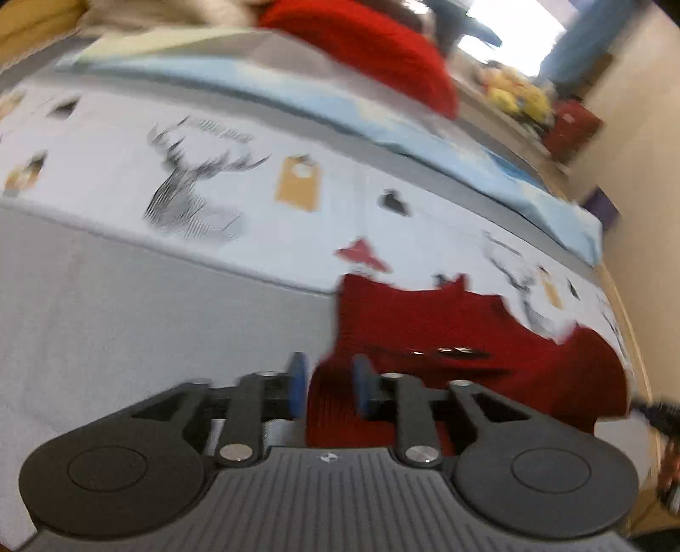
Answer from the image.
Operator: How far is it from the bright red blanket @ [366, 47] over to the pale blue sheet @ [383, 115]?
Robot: 18.3 cm.
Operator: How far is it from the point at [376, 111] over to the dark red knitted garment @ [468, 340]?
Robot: 60.6 cm.
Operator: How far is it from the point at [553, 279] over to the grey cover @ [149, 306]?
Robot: 82.6 cm.
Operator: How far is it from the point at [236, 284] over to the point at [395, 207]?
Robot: 31.2 cm.
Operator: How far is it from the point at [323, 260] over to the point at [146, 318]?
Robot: 20.7 cm.
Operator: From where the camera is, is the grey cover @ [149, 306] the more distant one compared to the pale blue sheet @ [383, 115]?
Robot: No.
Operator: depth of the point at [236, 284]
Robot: 30.5 cm.
